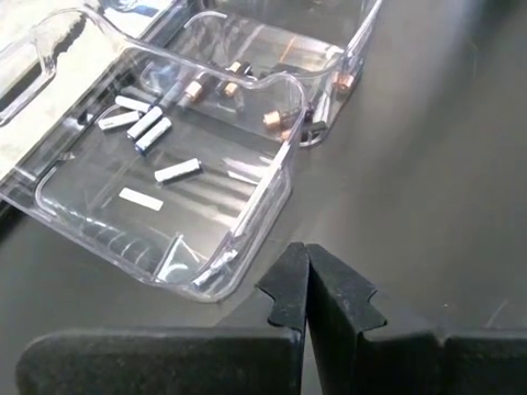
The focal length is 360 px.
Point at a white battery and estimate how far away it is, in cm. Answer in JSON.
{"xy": [189, 166], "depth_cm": 34.7}
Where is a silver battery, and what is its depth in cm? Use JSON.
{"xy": [163, 126], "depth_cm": 36.8}
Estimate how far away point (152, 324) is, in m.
0.288
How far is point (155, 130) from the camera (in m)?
0.365
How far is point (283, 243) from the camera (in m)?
0.310
